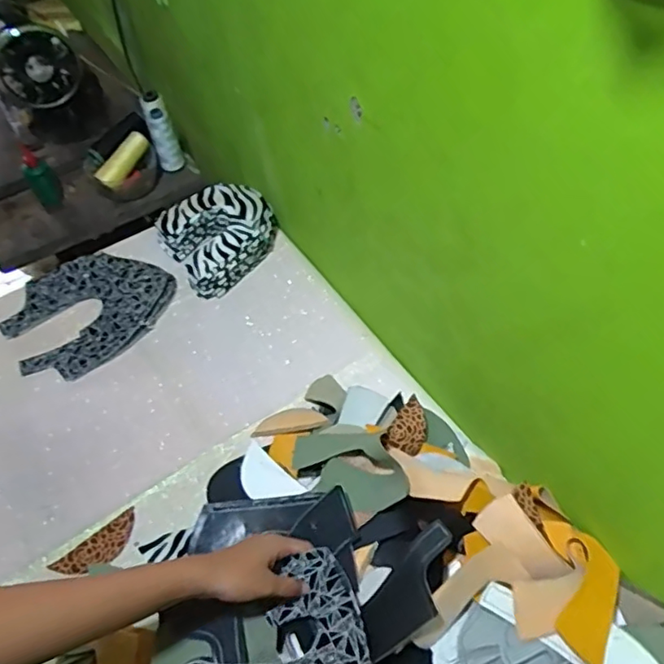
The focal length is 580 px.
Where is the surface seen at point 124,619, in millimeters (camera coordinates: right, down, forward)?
(-164, 227, 460)

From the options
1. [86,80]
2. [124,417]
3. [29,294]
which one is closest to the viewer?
[124,417]

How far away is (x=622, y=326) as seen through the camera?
0.415m

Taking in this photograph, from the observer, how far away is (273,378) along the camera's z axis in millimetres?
803

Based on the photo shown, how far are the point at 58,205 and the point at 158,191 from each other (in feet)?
0.570

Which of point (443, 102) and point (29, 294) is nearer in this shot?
point (443, 102)

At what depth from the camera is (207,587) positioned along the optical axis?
51.2 centimetres

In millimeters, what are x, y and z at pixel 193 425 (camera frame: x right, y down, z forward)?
(-180, 122, 754)

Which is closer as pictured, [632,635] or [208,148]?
[632,635]

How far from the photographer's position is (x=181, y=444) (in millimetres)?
740

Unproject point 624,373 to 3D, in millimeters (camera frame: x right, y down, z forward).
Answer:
(223, 32, 441)

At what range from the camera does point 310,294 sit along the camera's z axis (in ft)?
2.909

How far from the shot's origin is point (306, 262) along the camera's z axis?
37.12 inches

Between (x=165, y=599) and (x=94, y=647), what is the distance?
6.98 inches

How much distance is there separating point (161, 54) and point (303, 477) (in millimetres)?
831

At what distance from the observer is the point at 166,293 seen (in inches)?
34.63

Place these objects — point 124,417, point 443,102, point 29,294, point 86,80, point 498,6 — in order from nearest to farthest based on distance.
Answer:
point 498,6 < point 443,102 < point 124,417 < point 29,294 < point 86,80

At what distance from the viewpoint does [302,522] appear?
636 mm

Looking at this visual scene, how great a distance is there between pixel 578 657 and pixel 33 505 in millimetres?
609

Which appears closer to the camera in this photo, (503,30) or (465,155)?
(503,30)

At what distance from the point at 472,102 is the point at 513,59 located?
0.061 meters

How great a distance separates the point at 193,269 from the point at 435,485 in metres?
0.480

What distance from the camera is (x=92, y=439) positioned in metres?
0.746
